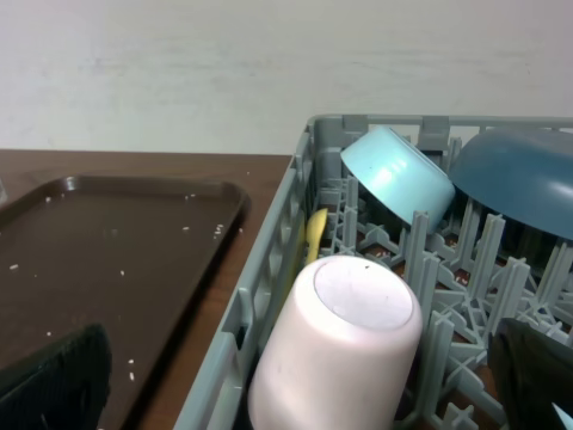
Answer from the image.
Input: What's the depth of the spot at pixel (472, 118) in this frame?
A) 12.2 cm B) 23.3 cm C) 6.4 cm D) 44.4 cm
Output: D
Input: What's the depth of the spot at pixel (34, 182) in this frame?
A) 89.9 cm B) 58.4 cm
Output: B
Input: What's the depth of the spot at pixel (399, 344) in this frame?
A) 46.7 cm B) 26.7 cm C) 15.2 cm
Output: C
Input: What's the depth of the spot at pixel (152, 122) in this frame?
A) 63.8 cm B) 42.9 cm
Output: A
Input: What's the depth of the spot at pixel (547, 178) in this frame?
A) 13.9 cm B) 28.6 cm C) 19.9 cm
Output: B
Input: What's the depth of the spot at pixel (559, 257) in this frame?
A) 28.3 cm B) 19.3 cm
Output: A
